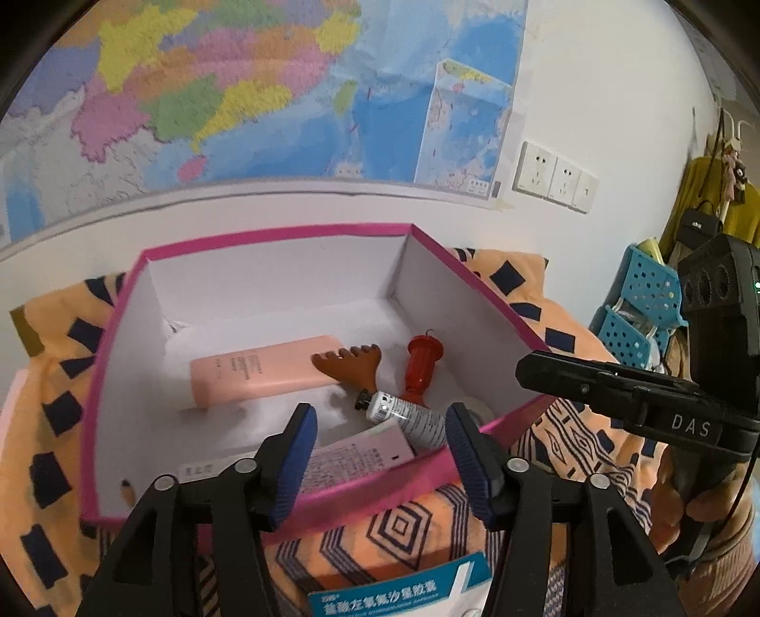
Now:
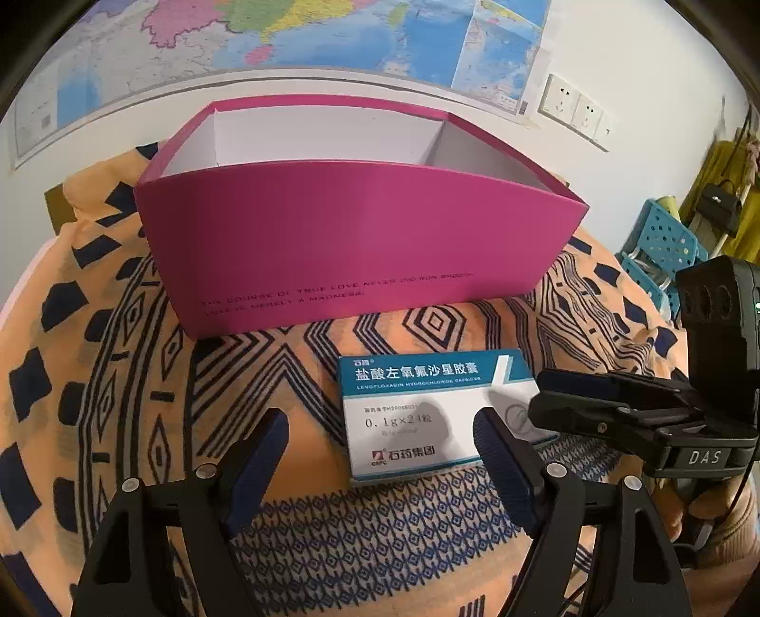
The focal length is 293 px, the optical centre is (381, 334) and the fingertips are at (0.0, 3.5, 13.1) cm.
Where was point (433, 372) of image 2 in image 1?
[393, 598]
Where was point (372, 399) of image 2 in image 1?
out of view
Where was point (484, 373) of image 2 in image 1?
[442, 588]
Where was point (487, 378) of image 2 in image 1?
[444, 592]
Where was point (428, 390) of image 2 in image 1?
[388, 613]
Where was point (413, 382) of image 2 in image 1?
[375, 610]
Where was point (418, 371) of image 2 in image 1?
[379, 600]
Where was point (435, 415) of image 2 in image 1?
out of view
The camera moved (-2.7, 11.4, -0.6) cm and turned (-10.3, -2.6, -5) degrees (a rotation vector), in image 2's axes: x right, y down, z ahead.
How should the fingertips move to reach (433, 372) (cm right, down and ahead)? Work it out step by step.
Same point in image 1: (393, 598)
Lens distortion: too large to triangulate
Estimated depth: about 15.4 cm
Right of the camera = (x - centre x) * depth / focal length = (433 - 381) * 15.4 / 293 = 2.7 cm
Down from the camera = (y - centre y) * depth / focal length = (372 - 334) * 15.4 / 293 = 2.0 cm
From the fingertips = (right, down, depth) - fingertips = (2.7, 2.0, 15.4) - (0.0, 3.5, 13.1) = (2.7, -1.5, 2.3) cm
Between the fingers? no
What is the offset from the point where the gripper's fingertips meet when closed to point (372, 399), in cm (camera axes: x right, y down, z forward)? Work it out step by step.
Same point in image 1: out of view, so can't triangulate
Estimated depth: about 13.8 cm
Right of the camera = (x - centre x) * depth / focal length = (372 - 381) * 13.8 / 293 = -0.4 cm
Down from the camera = (y - centre y) * depth / focal length = (399 - 334) * 13.8 / 293 = 3.1 cm
From the fingertips = (right, down, depth) - fingertips = (-0.4, 3.1, 13.8) - (0.0, 3.5, 13.1) = (-0.4, -0.4, 0.7) cm
Between the fingers? maybe
